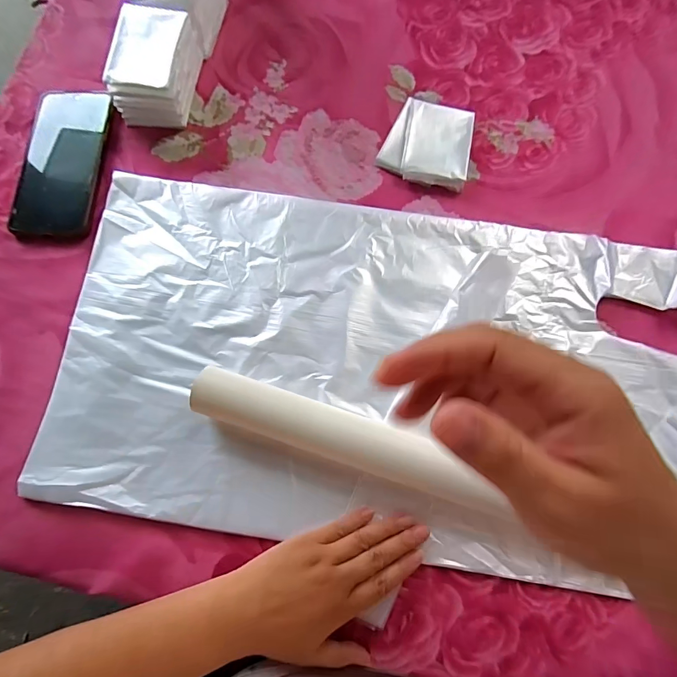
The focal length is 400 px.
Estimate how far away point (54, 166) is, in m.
0.394
